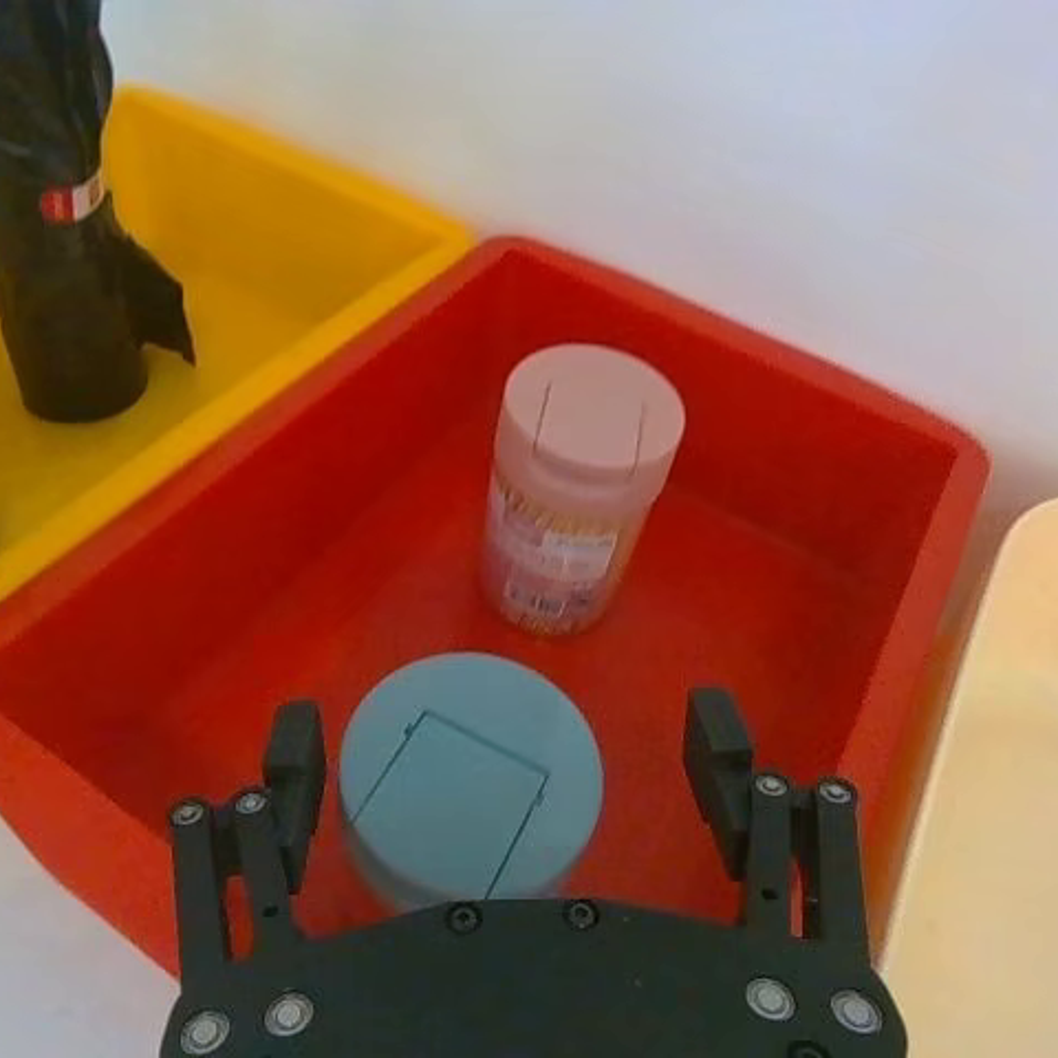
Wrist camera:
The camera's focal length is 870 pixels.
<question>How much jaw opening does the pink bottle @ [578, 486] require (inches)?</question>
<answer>About 1.8 in</answer>
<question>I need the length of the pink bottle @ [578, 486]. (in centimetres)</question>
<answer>About 8.9 cm</answer>
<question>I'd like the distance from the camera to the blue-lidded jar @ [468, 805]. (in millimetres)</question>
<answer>About 156 mm</answer>
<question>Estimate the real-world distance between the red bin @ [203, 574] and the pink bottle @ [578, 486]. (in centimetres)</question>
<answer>About 10.4 cm</answer>
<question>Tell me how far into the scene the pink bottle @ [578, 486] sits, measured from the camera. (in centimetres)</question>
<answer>About 22.4 cm</answer>
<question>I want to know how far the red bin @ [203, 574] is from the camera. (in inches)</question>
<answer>About 9.3 in</answer>
